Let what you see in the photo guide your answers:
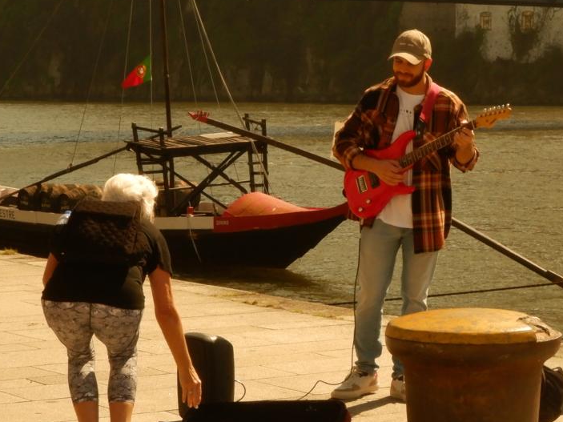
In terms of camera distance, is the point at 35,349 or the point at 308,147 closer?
the point at 35,349

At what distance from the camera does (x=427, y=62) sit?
731 cm

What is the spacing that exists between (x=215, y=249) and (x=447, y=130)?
503 inches

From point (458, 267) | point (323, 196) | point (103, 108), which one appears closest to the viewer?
point (458, 267)

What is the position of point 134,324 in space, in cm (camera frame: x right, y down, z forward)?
(-52, 40, 653)

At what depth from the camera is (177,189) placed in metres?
21.6

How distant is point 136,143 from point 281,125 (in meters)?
31.1

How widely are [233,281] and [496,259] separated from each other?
3.06 meters

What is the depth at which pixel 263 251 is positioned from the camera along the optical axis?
1988 centimetres

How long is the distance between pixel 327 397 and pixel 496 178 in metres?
25.1

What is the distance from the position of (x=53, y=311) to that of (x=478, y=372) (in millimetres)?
1524

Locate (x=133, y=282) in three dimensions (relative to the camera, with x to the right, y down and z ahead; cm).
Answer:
(-52, 25, 650)

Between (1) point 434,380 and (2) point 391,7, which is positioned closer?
(1) point 434,380

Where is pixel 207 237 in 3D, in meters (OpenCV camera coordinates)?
(-0.80, 0.29, 20.04)

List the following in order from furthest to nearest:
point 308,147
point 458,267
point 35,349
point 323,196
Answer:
point 308,147
point 323,196
point 458,267
point 35,349

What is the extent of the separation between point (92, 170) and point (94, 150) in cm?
668

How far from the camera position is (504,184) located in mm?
31515

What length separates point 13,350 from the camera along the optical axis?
957 cm

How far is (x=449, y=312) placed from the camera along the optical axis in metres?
6.65

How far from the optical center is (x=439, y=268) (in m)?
19.6

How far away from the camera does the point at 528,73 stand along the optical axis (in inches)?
2869

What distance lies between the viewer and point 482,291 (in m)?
15.0

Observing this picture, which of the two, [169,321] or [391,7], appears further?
[391,7]
